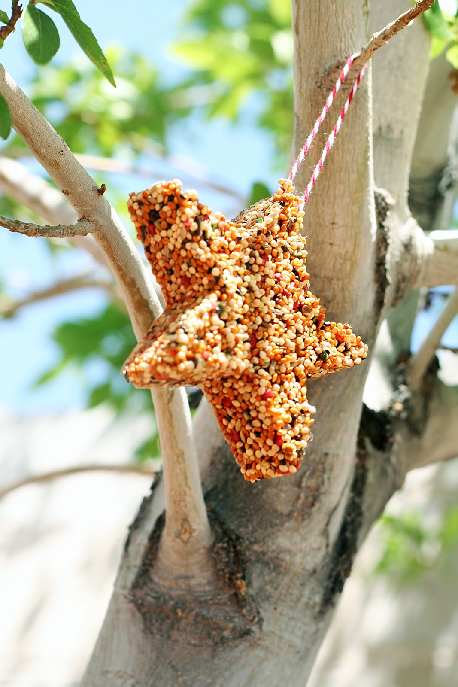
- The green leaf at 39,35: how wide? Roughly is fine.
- 16 mm
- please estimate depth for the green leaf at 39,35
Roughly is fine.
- 462 mm
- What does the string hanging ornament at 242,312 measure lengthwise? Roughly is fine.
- 184 mm
